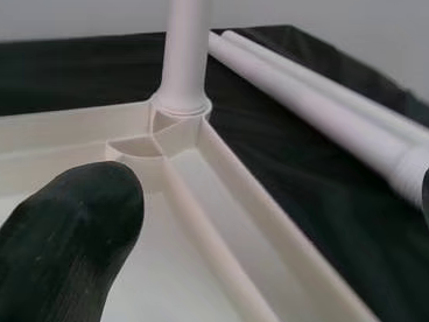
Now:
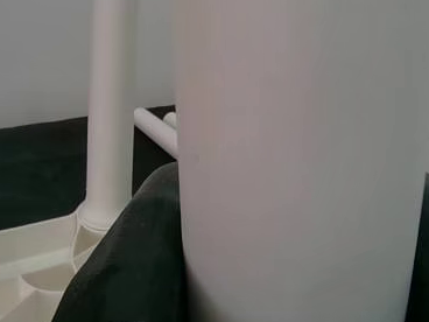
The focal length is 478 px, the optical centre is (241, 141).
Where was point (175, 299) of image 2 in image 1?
on the gripper
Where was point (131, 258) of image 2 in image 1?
on the gripper
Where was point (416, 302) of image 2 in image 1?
on the gripper
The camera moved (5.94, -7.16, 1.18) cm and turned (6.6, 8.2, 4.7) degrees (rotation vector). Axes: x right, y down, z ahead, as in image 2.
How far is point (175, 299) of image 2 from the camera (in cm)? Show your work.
Match in image 1: it moves with the camera, so can't triangulate
Depth ≈ 6.1 cm
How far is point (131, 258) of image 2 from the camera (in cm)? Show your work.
Match in image 1: it moves with the camera, so can't triangulate
Depth ≈ 6.1 cm
